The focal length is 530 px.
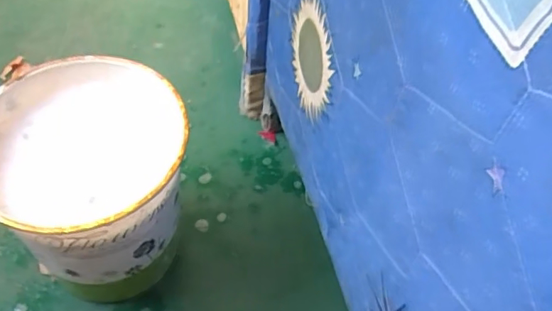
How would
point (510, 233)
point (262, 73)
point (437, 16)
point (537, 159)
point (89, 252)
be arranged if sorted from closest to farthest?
point (537, 159) < point (510, 233) < point (437, 16) < point (89, 252) < point (262, 73)

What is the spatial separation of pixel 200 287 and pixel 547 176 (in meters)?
0.494

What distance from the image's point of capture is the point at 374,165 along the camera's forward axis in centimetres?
40.4

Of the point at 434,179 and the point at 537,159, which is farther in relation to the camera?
the point at 434,179

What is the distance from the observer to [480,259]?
29.5 cm

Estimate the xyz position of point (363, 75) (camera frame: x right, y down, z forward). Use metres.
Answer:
(0.063, -0.059, 0.399)

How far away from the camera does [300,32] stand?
1.760 feet

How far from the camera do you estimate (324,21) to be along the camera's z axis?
0.464m

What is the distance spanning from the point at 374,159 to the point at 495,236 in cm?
13.3

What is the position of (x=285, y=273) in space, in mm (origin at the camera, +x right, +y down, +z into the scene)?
(11, 149, 672)

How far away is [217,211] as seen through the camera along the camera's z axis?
729mm

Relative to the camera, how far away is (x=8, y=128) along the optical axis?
0.544 metres

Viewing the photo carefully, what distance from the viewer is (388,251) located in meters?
0.407

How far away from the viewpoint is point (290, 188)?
762 mm

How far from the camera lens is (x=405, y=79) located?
34.2cm

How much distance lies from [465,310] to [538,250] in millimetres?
85

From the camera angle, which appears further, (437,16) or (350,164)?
(350,164)

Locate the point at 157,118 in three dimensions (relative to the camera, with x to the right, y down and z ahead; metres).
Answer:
(-0.122, -0.038, 0.534)

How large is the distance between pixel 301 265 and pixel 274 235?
5.7 cm

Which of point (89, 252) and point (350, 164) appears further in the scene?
point (89, 252)

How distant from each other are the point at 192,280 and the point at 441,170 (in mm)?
422

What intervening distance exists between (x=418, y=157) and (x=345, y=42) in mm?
125

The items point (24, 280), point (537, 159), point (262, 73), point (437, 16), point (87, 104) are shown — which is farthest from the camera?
point (262, 73)
